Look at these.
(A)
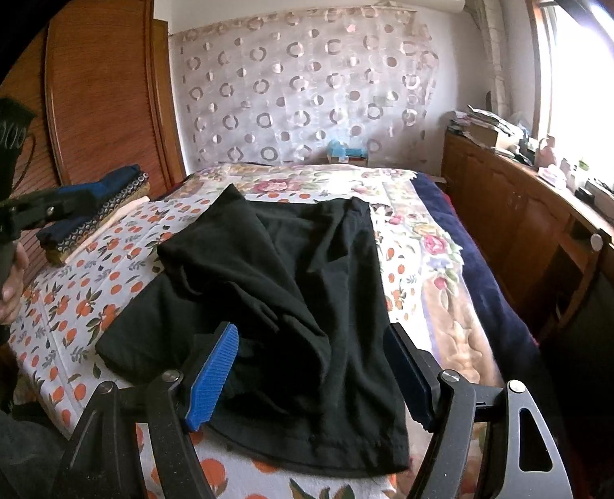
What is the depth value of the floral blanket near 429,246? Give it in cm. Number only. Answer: 74.3
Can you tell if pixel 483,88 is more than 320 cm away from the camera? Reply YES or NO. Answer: NO
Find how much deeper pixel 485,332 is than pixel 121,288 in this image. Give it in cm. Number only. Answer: 15.4
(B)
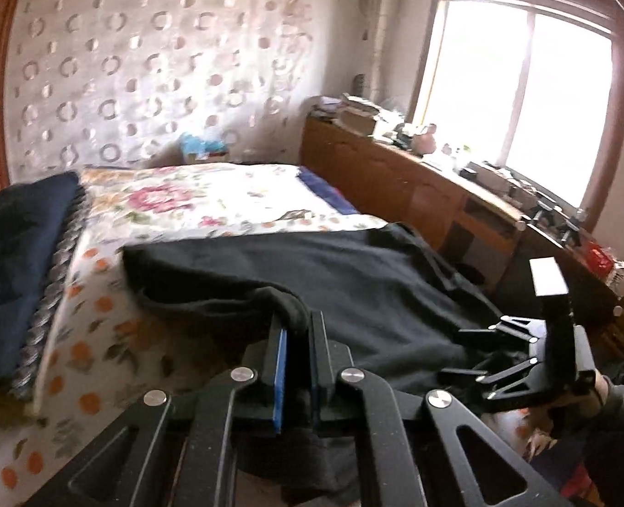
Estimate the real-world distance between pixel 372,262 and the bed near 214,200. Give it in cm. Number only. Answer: 84.8
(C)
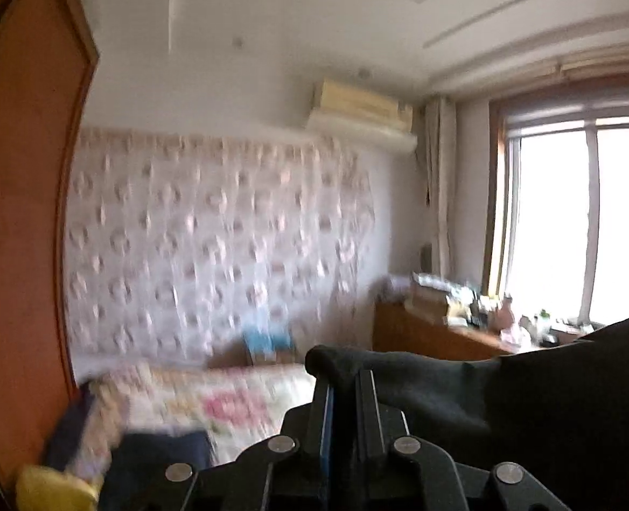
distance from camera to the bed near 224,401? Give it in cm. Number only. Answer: 123.0
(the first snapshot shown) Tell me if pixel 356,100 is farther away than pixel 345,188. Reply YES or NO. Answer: YES
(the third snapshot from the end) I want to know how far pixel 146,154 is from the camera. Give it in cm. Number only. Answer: 109.2
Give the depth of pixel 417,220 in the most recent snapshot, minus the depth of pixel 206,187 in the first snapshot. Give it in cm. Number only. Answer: 135.1
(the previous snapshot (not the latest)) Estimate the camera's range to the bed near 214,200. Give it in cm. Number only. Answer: 105.5
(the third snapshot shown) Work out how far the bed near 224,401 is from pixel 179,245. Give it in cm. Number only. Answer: 109.1
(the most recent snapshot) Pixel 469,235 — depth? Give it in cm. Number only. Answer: 216.8
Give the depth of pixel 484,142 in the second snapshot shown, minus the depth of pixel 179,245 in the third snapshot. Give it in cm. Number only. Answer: -49.8
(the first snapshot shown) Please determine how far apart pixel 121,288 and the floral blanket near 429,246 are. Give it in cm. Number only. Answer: 81.4
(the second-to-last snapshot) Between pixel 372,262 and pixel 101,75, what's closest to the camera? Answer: pixel 372,262
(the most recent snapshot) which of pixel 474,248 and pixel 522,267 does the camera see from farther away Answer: pixel 474,248
